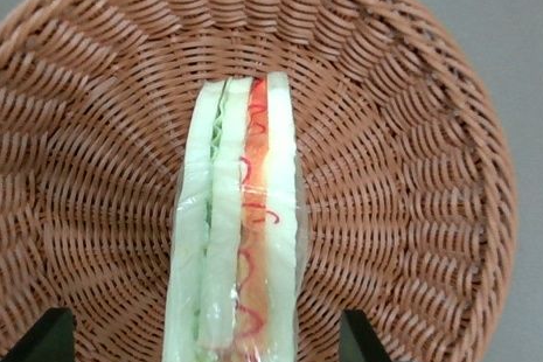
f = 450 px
Sideways and up-down adjustment to point the claw at the sandwich at pixel (235,252)?
(A) 0.4 inches right, 0.9 inches up
(B) 0.4 inches right, 0.9 inches down
=> (A)
Relative to the gripper, how far over to the left or right is the basket at pixel (42,176)?
(A) 4.1 inches left
(B) 4.1 inches right
=> (A)
Distance from the jaw tips to the basket at pixel (42,176) along the approach axis?
(A) 4.2 inches
(B) 15.2 inches
(C) 8.0 inches
(D) 28.8 inches
=> (A)
Does the hand have to go higher or lower in its camera image to point at the basket at pixel (42,176)?
(A) up
(B) down
=> (A)
